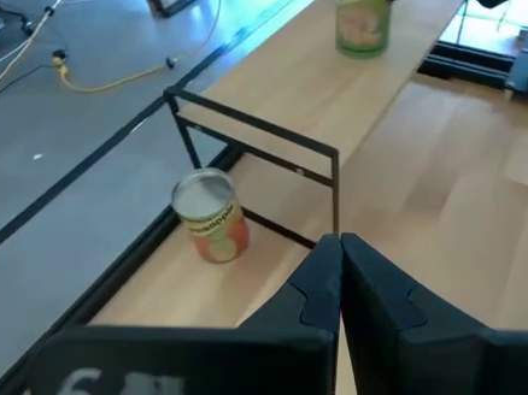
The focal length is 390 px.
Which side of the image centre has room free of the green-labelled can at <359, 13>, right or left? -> Left
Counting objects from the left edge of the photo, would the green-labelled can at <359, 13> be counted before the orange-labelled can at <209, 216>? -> No
